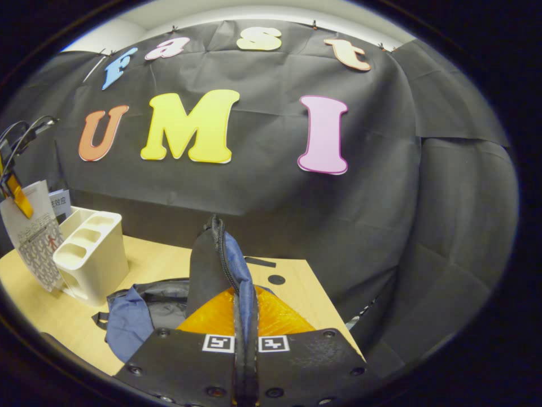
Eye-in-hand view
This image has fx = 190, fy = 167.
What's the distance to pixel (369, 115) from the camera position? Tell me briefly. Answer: Approximately 517 mm.
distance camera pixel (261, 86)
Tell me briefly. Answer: 527 mm, roughly.
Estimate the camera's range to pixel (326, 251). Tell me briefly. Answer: It's 646 mm away.
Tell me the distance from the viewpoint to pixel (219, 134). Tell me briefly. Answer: Its depth is about 554 mm.
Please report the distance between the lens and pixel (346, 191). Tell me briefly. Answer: The camera is 581 mm from pixel (346, 191).
